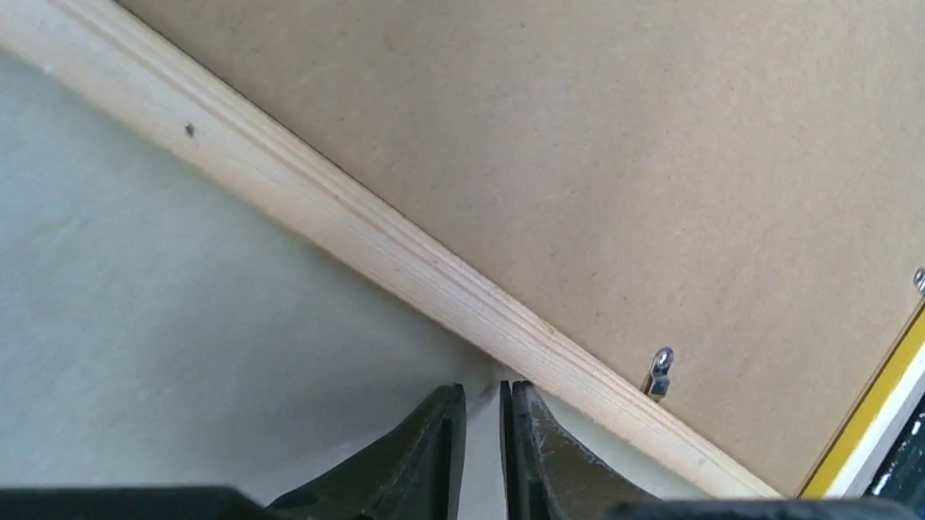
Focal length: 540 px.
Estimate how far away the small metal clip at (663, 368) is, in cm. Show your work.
Real span ≈ 1.7 cm
Edges: (651, 397), (671, 350)
Apparent span = sqrt((671 - 651)^2 + (397 - 350)^2) = 51 px
Distance from the camera = focal length * real span / apparent span = 540 * 1.7 / 51 = 18.0 cm
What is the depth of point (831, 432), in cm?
23.8
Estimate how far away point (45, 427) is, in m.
0.110
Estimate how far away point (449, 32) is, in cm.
12.0
